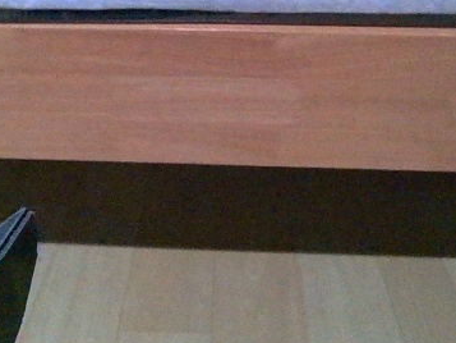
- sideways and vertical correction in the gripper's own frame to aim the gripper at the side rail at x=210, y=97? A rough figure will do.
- Left by 0.01 m and down by 0.19 m.
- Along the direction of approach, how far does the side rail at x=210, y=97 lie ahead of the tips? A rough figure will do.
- Roughly 0.41 m.
